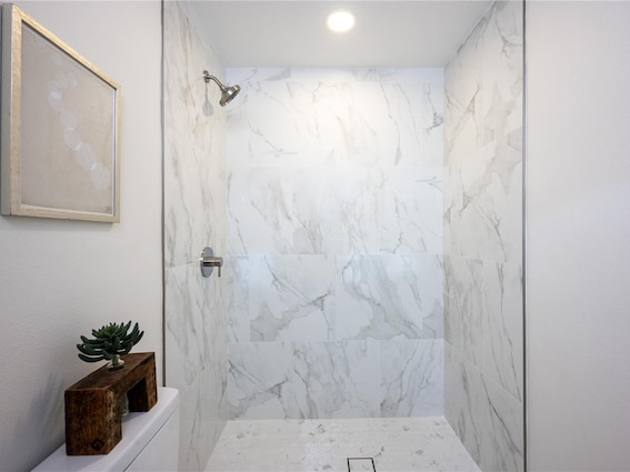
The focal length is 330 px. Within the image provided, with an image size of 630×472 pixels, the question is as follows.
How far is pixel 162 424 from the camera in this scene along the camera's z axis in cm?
92

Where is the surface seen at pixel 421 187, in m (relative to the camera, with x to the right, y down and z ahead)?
(0.68, -0.31, 2.05)

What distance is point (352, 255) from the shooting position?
205cm

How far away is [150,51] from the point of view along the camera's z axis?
1242 millimetres

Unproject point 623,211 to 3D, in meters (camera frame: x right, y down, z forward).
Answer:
(0.79, -0.06, 0.81)

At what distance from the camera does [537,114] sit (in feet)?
3.80

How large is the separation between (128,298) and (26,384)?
0.40m

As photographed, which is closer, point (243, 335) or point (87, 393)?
point (87, 393)

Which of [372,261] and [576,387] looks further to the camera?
[372,261]

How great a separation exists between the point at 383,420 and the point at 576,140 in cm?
183

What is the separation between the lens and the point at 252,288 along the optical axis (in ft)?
6.78

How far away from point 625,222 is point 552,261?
11.8 inches

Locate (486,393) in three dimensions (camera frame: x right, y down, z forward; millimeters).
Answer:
(814, 748, 1528)

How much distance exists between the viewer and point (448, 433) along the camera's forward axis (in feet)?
6.23

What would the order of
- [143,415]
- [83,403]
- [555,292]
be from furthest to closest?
[555,292], [143,415], [83,403]

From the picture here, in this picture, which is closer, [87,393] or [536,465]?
[87,393]

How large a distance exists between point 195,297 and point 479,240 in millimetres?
1419

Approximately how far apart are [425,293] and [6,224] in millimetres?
1931

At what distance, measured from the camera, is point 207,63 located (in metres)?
1.81

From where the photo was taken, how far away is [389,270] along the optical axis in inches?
80.6

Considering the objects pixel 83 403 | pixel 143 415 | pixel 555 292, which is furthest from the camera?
pixel 555 292

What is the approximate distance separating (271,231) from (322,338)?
29.1 inches

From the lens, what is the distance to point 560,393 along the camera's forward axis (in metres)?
1.04
